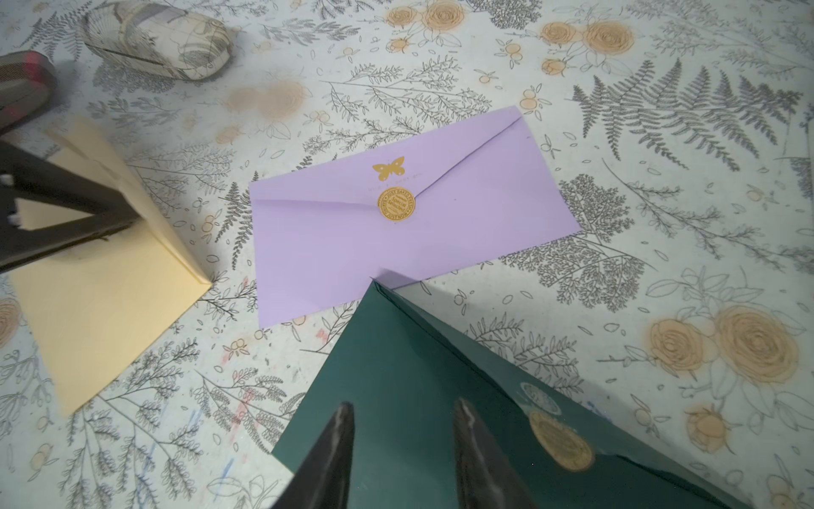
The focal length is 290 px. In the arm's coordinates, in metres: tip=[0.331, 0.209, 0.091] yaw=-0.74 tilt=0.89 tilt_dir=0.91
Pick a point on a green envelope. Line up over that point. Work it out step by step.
Green envelope: at (419, 352)
Spot straight below the gripper: (417, 407)
Offset right in the picture ≈ 0.001 m
Offset up in the picture ≈ 0.028 m
Picture right, in the arm's axes = (cos(yaw), sin(yaw)) = (cos(-0.74), sin(-0.74)) = (0.738, -0.674)
Picture up, in the arm's axes = (-sin(yaw), cos(yaw)) = (0.674, 0.738)
Move = offset right × picture right + offset up × picture up = 0.001 × (0.738, -0.674) + 0.028 × (0.674, 0.738) = (0.020, 0.020) m
Goal = tip + move = (0.331, 0.209) + (0.020, 0.020) = (0.351, 0.229) m
Length of the move = √(0.020² + 0.020²) = 0.028 m
Lined up to begin with (within 0.02 m)? 0.028 ≥ 0.02, so no
